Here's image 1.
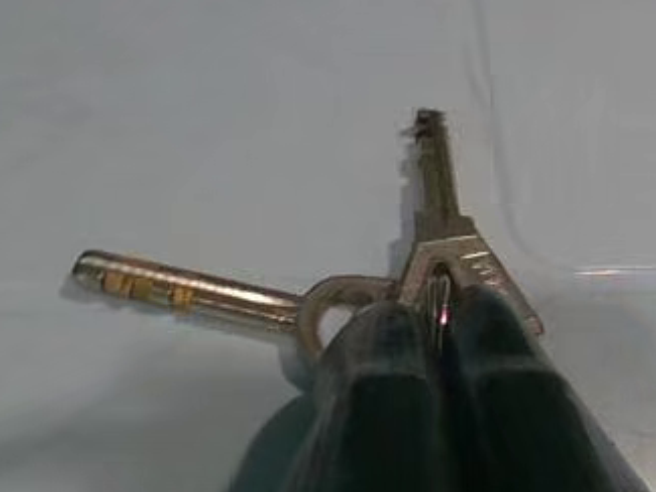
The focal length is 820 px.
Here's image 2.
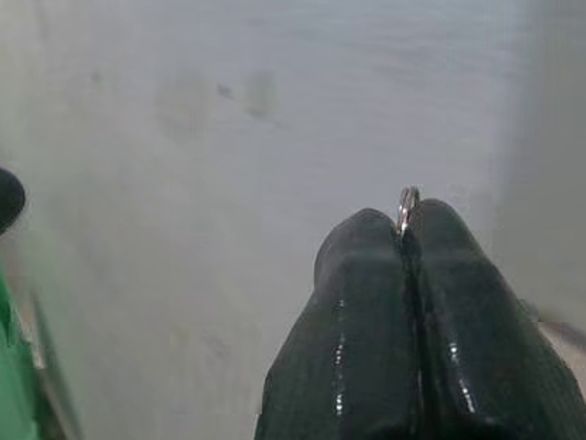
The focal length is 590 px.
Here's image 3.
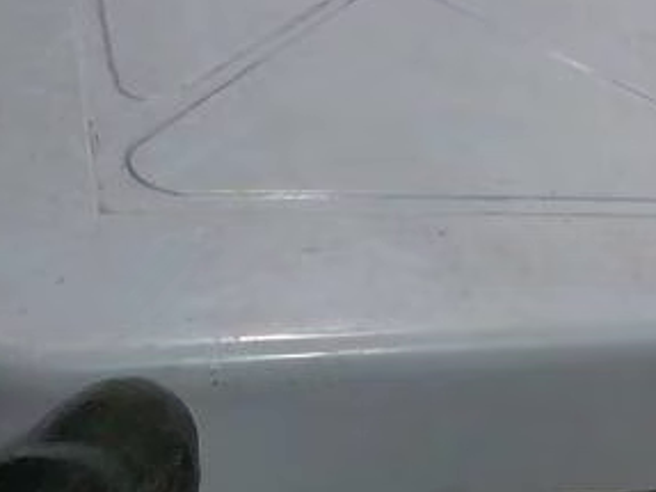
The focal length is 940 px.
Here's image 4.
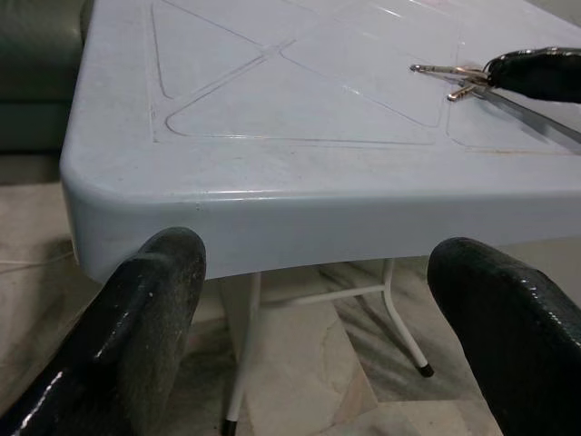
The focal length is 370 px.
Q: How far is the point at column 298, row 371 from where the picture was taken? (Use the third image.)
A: Approximately 137mm.
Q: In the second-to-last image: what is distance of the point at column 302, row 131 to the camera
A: Approximately 182mm.
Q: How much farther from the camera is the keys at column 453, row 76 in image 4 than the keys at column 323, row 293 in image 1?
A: 167mm.
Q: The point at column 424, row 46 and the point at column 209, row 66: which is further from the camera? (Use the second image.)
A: The point at column 209, row 66.
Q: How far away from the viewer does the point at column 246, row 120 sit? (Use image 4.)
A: Approximately 170mm.
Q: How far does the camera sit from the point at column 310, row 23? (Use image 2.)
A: Approximately 216mm.
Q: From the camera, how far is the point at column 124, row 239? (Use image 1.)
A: Approximately 123mm.
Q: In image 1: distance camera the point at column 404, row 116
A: Approximately 153mm.
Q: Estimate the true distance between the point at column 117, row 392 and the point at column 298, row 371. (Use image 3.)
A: Approximately 42mm.
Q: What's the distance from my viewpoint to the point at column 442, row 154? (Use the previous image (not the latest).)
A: Approximately 185mm.
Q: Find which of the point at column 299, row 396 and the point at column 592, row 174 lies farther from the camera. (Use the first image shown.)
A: The point at column 592, row 174.
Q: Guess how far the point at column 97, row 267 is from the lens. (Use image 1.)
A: Approximately 116mm.
